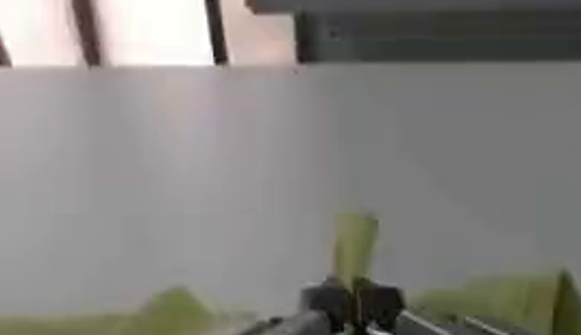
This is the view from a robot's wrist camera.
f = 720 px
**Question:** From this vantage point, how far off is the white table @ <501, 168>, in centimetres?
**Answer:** 39.4 cm

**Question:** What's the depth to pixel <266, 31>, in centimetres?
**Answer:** 177.6 cm

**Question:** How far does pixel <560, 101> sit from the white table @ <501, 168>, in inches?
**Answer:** 4.2 in

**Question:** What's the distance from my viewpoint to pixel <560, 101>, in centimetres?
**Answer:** 46.8 cm

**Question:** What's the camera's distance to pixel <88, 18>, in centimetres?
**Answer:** 198.0 cm

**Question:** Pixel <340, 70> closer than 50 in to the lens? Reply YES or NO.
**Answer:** YES

